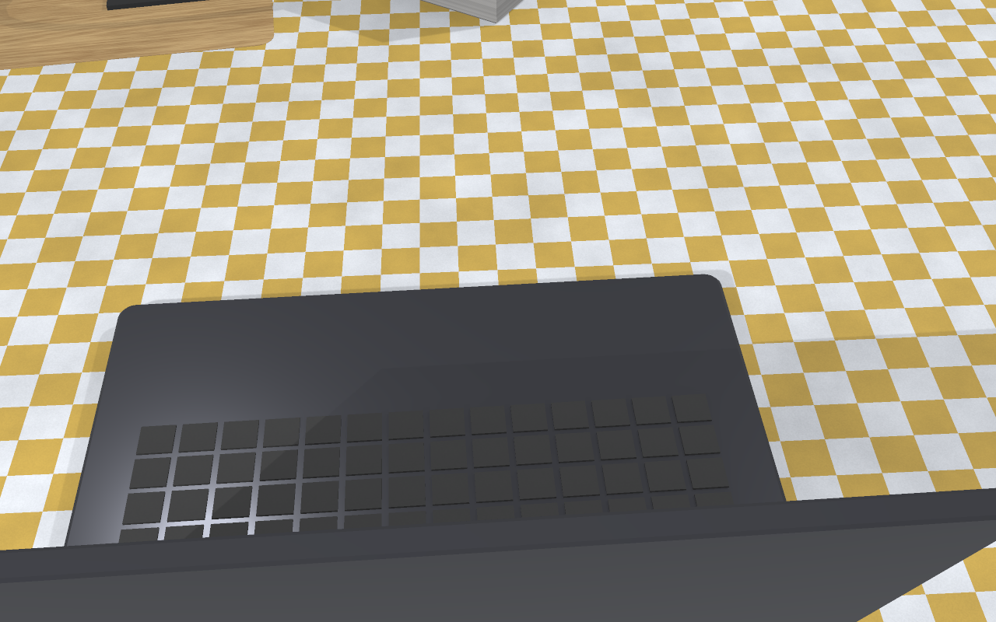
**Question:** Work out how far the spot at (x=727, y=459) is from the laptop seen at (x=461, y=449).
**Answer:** approximately 12.0 centimetres

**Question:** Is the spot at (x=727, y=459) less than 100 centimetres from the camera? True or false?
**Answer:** true

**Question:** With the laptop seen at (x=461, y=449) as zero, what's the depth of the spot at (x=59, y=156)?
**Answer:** approximately 18.2 centimetres

